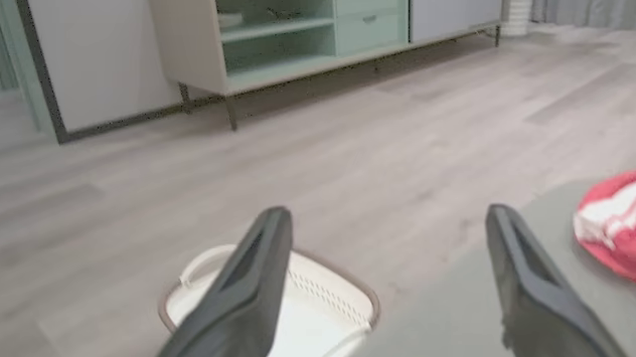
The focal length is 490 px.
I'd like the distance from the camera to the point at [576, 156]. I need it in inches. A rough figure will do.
Approximately 56 in.
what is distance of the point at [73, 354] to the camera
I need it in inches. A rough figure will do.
Estimated at 36 in.
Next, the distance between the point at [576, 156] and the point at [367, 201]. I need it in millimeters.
Around 684 mm, point to point.
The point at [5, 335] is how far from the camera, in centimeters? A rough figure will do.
Roughly 98 cm from the viewpoint.
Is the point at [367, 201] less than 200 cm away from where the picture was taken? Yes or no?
Yes.
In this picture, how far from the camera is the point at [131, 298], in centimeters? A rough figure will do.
Approximately 104 cm.
